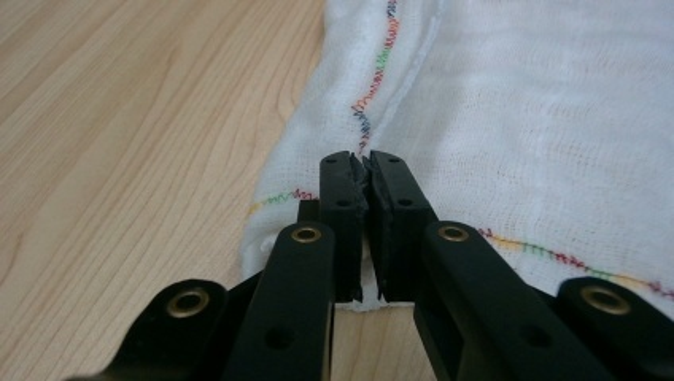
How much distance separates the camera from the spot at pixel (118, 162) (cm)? ~15.8 centimetres
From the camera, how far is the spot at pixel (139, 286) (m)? ~0.134 metres
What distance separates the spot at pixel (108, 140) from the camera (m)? ~0.164 metres
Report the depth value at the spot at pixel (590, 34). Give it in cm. ~16.2 centimetres
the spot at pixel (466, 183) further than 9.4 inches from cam no
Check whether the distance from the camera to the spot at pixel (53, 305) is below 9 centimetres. no
